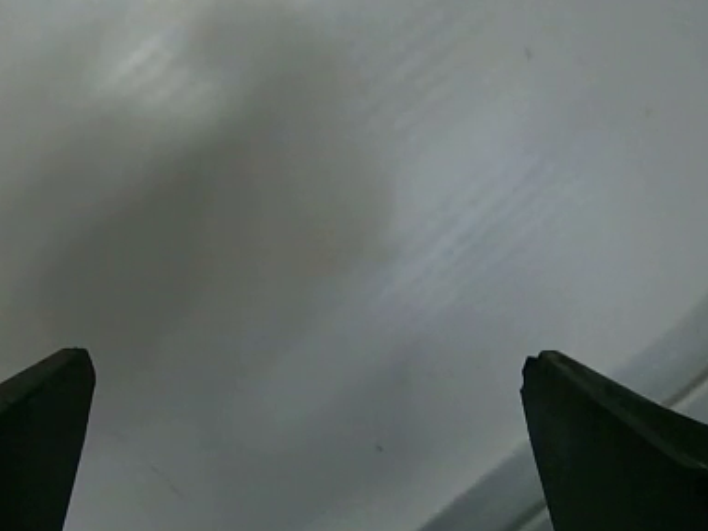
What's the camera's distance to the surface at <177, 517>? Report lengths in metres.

The depth is 0.225 metres.

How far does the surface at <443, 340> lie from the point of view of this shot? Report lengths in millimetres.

Depth: 221 millimetres.

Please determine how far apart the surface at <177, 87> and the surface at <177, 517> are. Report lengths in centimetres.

~13.1 centimetres

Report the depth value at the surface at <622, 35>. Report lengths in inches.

Somewhere near 8.0 inches.

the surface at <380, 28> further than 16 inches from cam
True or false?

false

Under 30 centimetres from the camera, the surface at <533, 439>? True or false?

true

